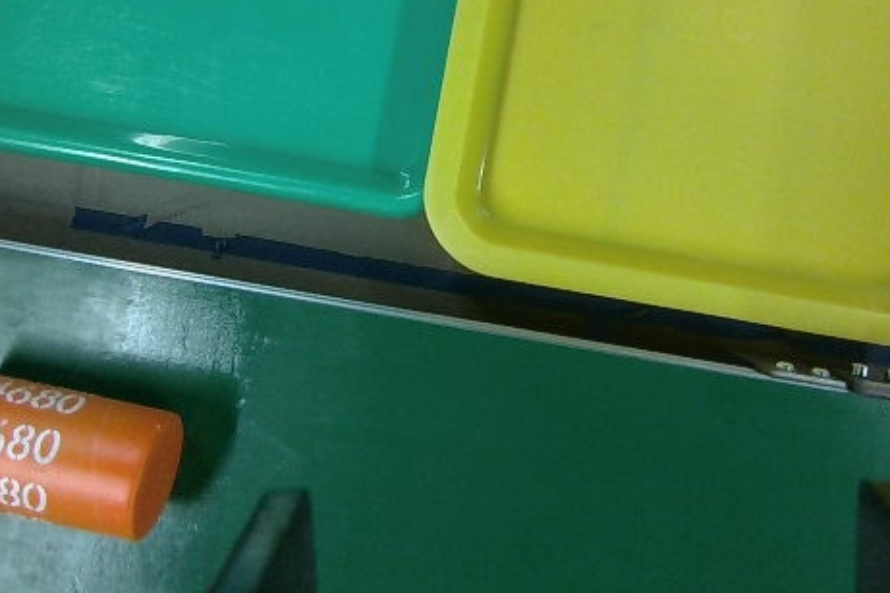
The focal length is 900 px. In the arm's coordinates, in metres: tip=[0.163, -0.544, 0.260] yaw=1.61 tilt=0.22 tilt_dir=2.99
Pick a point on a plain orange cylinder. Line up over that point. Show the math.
Plain orange cylinder: pixel (80, 460)
Where the gripper would land: (526, 380)
Error right in the picture ≈ -0.162 m
Error up in the picture ≈ -0.022 m
Picture right, in the arm's axes = (cos(yaw), sin(yaw)) = (cos(1.61), sin(1.61)) = (-0.039, 0.999)
Picture up, in the arm's axes = (-sin(yaw), cos(yaw)) = (-0.999, -0.039)
Move = error right × picture right + error up × picture up = -0.162 × (-0.039, 0.999) + (-0.022) × (-0.999, -0.039) = (0.028, -0.161) m
Goal = tip + move = (0.163, -0.544) + (0.028, -0.161) = (0.191, -0.705) m
Length of the move = √(0.028² + (-0.161)²) = 0.163 m
Lined up before moving (within 0.02 m)? 0.163 ≥ 0.02, so no
